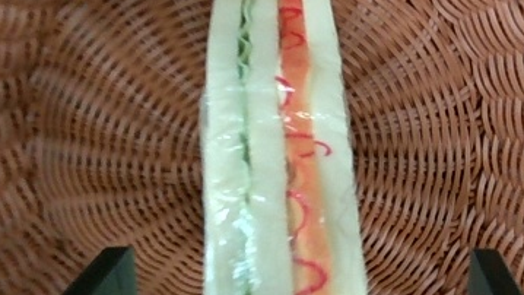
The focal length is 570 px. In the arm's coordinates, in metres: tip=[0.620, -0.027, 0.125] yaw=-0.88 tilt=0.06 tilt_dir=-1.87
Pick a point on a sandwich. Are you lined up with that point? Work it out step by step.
Sandwich: at (279, 186)
Where the gripper would land: (307, 240)
Gap right in the picture ≈ -0.009 m
Gap up in the picture ≈ 0.013 m
Picture right, in the arm's axes = (cos(yaw), sin(yaw)) = (cos(-0.88), sin(-0.88)) = (0.637, -0.771)
Picture up, in the arm's axes = (-sin(yaw), cos(yaw)) = (0.771, 0.637)
Move = gap right * picture right + gap up * picture up = -0.009 * (0.637, -0.771) + 0.013 * (0.771, 0.637) = (0.004, 0.015) m
Goal = tip + move = (0.620, -0.027) + (0.004, 0.015) = (0.624, -0.012) m
Length of the move = sqrt(0.004^2 + 0.015^2) = 0.016 m
Lined up (within 0.02 m)? 0.016 < 0.02, so yes
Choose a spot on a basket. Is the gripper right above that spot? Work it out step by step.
Basket: at (54, 10)
Where the gripper would land: (307, 240)
Gap right in the picture ≈ -0.115 m
Gap up in the picture ≈ 0.062 m
Picture right, in the arm's axes = (cos(yaw), sin(yaw)) = (cos(-0.88), sin(-0.88)) = (0.637, -0.771)
Picture up, in the arm's axes = (-sin(yaw), cos(yaw)) = (0.771, 0.637)
Move = gap right * picture right + gap up * picture up = -0.115 * (0.637, -0.771) + 0.062 * (0.771, 0.637) = (-0.025, 0.128) m
Goal = tip + move = (0.620, -0.027) + (-0.025, 0.128) = (0.595, 0.101) m
Length of the move = sqrt((-0.025)^2 + 0.128^2) = 0.130 m
Lined up (within 0.02 m)? 0.130 >= 0.02, so no
